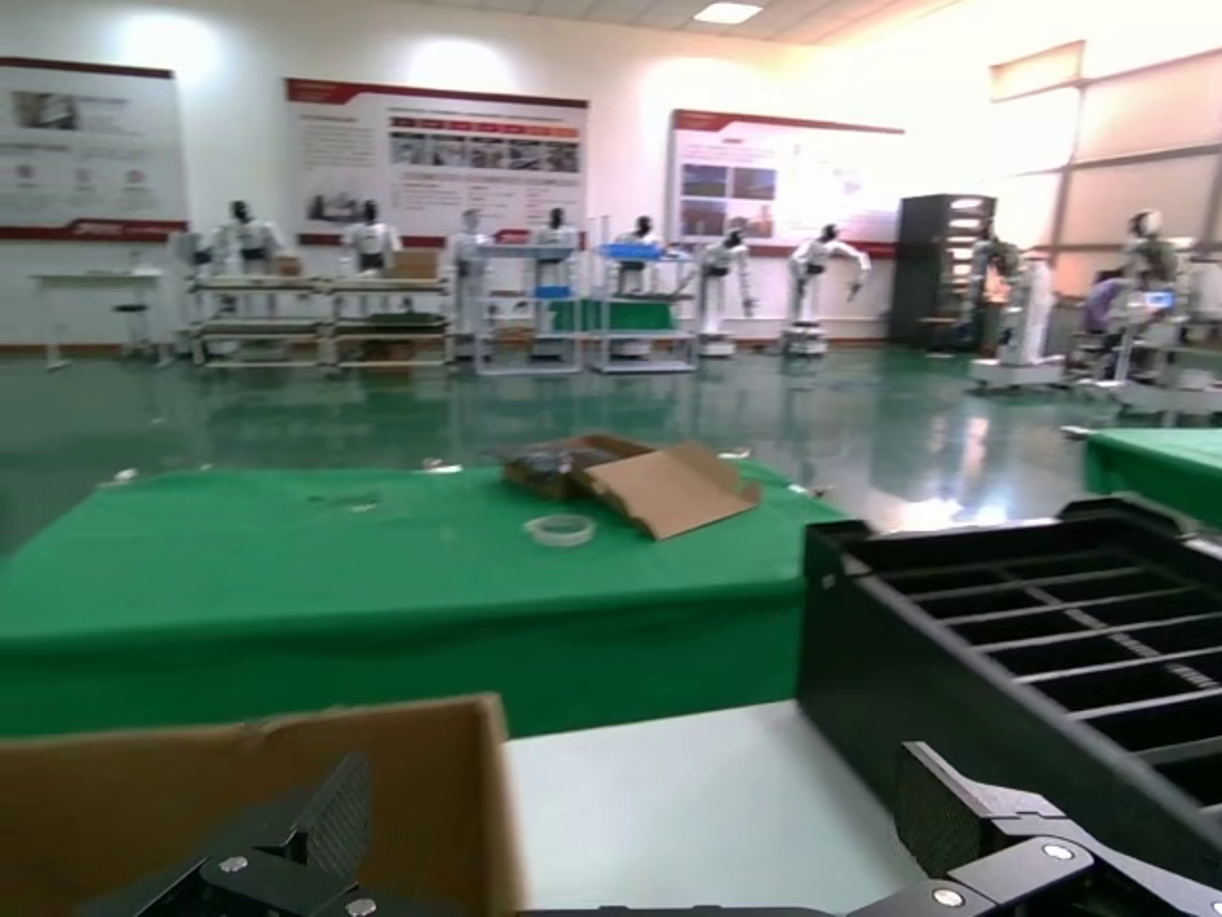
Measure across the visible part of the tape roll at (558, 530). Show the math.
True size ≈ 10.3 cm
Edge pixels: (524, 531), (596, 531)
Size in pixels = 596 − 524 = 72 px
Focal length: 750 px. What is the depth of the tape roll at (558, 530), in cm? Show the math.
Distance from the camera = focal length × true size / size in pixels = 750 × 10.3 / 72 = 107.3 cm
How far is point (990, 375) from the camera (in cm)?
599.3
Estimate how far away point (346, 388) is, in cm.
576.8
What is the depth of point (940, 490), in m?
3.594
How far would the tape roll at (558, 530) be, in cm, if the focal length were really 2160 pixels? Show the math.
Distance from the camera = focal length × true size / size in pixels = 2160 × 10.3 / 72 = 309.0 cm
